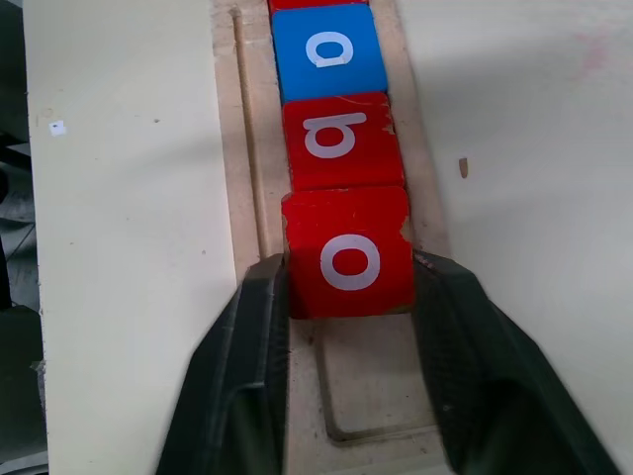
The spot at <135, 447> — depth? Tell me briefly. Close to 10.7 cm.
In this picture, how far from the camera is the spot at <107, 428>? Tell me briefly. Somewhere near 10.8 cm.
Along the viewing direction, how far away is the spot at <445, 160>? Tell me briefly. Approximately 12.3 cm.
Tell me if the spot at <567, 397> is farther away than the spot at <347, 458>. Nope.
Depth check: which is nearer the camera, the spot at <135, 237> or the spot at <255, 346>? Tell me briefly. It looks like the spot at <255, 346> is nearer.
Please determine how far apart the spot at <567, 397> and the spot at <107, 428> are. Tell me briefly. ~11.2 cm
